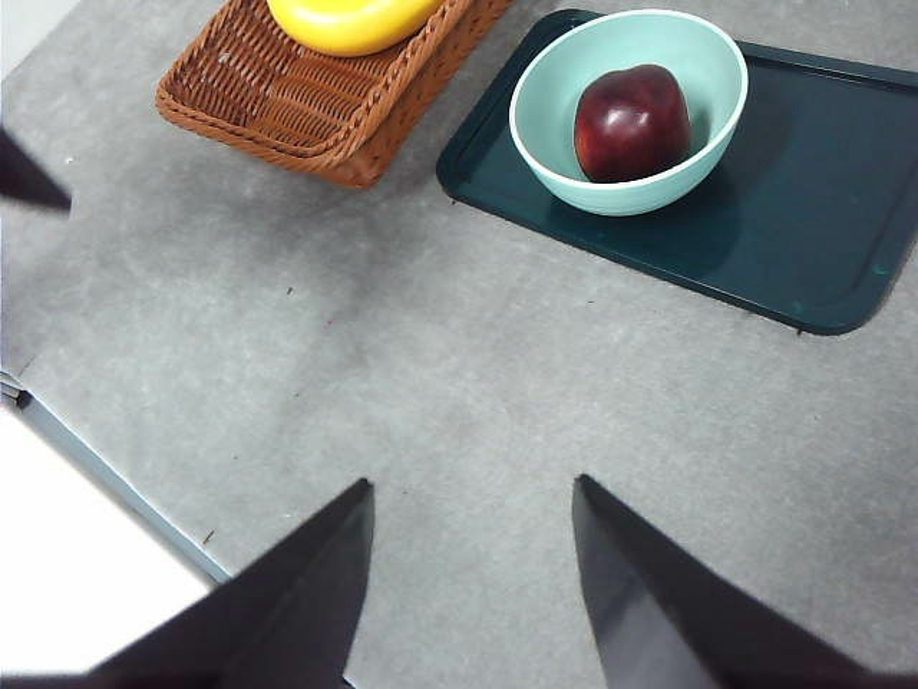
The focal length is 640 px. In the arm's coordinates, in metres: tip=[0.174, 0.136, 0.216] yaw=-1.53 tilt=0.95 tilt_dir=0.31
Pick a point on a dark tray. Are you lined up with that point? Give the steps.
Dark tray: pixel (795, 233)
Spot straight below the gripper: (621, 626)
Offset right in the image ≈ 0.110 m
Offset up in the image ≈ 0.183 m
Image right, in the arm's axes = (cos(yaw), sin(yaw)) = (cos(-1.53), sin(-1.53)) = (0.041, -0.999)
Image up, in the arm's axes = (-sin(yaw), cos(yaw)) = (0.999, 0.041)
Move = offset right × image right + offset up × image up = 0.110 × (0.041, -0.999) + 0.183 × (0.999, 0.041) = (0.187, -0.102) m
Goal = tip + move = (0.174, 0.136) + (0.187, -0.102) = (0.361, 0.034) m
Length of the move = √(0.187² + (-0.102)²) = 0.213 m
Lined up (within 0.02 m)? 0.213 ≥ 0.02, so no
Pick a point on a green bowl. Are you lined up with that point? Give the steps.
Green bowl: pixel (686, 43)
Spot straight below the gripper: (621, 626)
Offset right in the image ≈ 0.073 m
Offset up in the image ≈ 0.276 m
Image right, in the arm's axes = (cos(yaw), sin(yaw)) = (cos(-1.53), sin(-1.53)) = (0.041, -0.999)
Image up, in the arm's axes = (-sin(yaw), cos(yaw)) = (0.999, 0.041)
Move = offset right × image right + offset up × image up = 0.073 × (0.041, -0.999) + 0.276 × (0.999, 0.041) = (0.279, -0.062) m
Goal = tip + move = (0.174, 0.136) + (0.279, -0.062) = (0.453, 0.074) m
Length of the move = √(0.279² + (-0.062)²) = 0.286 m
Lined up (within 0.02 m)? 0.286 ≥ 0.02, so no
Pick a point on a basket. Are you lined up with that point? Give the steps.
Basket: pixel (301, 108)
Spot straight below the gripper: (621, 626)
Offset right in the image ≈ -0.192 m
Offset up in the image ≈ 0.361 m
Image right, in the arm's axes = (cos(yaw), sin(yaw)) = (cos(-1.53), sin(-1.53)) = (0.041, -0.999)
Image up, in the arm's axes = (-sin(yaw), cos(yaw)) = (0.999, 0.041)
Move = offset right × image right + offset up × image up = -0.192 × (0.041, -0.999) + 0.361 × (0.999, 0.041) = (0.353, 0.207) m
Goal = tip + move = (0.174, 0.136) + (0.353, 0.207) = (0.527, 0.343) m
Length of the move = √(0.353² + 0.207²) = 0.409 m
Lined up (within 0.02 m)? 0.409 ≥ 0.02, so no
